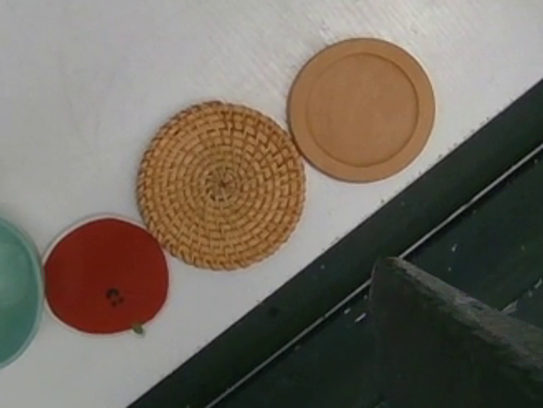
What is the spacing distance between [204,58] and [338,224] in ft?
0.449

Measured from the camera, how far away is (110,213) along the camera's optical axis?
46.6 cm

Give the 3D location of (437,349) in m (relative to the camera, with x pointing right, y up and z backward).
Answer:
(0.025, -0.022, -0.117)

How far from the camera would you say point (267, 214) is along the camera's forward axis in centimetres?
46.5

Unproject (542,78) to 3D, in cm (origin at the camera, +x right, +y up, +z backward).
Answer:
(16.6, 7.8, -47.4)

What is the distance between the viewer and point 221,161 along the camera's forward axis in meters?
0.461

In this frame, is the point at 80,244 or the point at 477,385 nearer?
the point at 477,385

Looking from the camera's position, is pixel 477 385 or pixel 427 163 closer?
pixel 477 385

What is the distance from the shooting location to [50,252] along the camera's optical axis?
1.529ft

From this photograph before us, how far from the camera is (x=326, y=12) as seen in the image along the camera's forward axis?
461 millimetres

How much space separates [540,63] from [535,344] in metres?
0.404

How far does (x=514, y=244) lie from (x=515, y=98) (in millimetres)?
92

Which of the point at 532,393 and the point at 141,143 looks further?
the point at 141,143

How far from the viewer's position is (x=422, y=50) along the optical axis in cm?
46.6

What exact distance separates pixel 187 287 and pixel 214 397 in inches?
3.13

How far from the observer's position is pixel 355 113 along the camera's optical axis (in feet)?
1.513

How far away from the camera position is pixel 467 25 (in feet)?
1.529

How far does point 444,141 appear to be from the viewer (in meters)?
0.471

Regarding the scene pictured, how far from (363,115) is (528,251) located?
13.6cm

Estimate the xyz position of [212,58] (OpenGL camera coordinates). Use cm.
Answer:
(-3.9, 9.3, -46.0)
